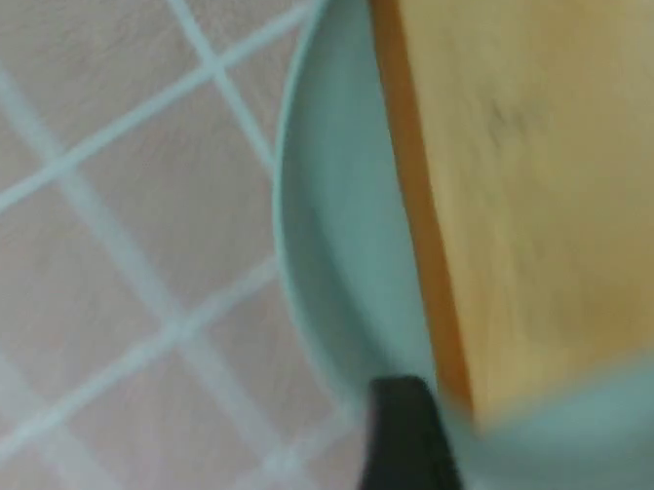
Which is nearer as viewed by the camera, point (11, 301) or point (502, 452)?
point (11, 301)

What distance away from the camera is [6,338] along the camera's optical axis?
19.5cm

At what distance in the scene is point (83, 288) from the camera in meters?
0.199

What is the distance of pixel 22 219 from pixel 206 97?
0.160 ft

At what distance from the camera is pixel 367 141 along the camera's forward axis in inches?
7.93

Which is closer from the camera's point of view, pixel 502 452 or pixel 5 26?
pixel 5 26

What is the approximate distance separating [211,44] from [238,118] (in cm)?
1.8

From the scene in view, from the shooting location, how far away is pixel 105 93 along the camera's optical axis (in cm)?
18.7

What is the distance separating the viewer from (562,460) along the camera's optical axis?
0.245m

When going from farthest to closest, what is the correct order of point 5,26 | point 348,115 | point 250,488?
point 250,488 > point 348,115 > point 5,26

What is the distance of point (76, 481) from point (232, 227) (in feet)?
0.240

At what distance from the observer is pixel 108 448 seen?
213 millimetres

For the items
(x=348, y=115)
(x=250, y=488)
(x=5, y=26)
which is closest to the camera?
(x=5, y=26)

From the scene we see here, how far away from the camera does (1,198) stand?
185 mm

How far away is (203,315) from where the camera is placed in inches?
8.38

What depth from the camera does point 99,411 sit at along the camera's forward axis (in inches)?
8.25

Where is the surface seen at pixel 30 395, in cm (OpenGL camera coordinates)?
(-6.9, -3.5, -20.1)

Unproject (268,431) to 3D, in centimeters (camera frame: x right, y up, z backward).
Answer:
(-1.5, -4.8, -23.0)

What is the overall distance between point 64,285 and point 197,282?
0.031 m

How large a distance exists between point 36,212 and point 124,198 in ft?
0.064

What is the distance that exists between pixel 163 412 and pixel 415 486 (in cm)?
13.5

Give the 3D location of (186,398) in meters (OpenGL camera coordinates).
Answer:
(-0.035, -0.038, -0.218)
